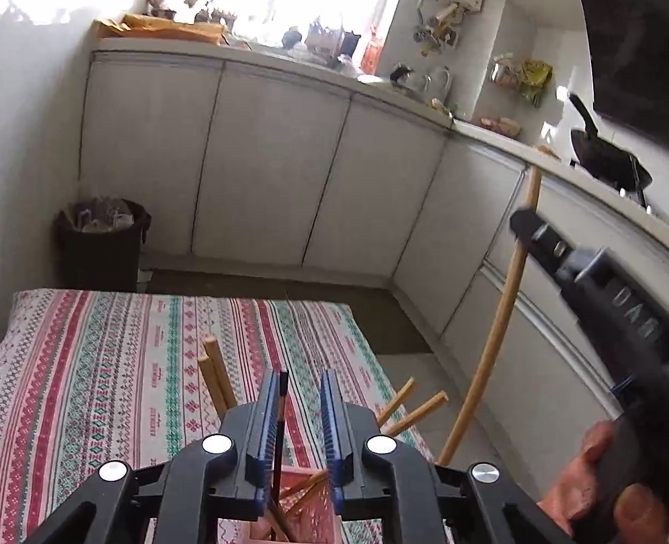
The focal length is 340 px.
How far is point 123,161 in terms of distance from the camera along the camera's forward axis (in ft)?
2.759

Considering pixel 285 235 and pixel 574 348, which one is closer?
pixel 574 348

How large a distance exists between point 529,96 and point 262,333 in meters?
1.614

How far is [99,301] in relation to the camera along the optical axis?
44.9cm

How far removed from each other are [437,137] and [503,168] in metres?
0.315

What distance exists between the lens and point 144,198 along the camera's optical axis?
929 mm

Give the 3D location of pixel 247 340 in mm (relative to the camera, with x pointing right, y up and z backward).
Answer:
(-134, -106, -507)

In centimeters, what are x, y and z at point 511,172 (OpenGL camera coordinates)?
(53.6, 30.6, -89.5)

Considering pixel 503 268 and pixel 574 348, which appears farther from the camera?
pixel 503 268

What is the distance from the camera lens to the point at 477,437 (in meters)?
0.894

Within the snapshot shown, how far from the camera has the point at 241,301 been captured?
585 mm

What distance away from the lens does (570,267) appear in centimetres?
13.2

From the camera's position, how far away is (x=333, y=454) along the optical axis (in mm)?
77

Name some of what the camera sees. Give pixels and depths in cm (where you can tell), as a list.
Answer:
- dark waste bin (99, 246): 69.6 cm
- wok (605, 158)
- pink slotted basket (286, 534): 23.4 cm
- long bamboo chopstick (497, 325)
- dark chopstick (280, 422)

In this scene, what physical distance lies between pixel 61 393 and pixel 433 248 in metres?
1.179

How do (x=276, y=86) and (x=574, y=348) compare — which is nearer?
(x=574, y=348)

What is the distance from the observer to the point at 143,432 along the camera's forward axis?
31.2 cm

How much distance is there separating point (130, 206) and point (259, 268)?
51.6cm
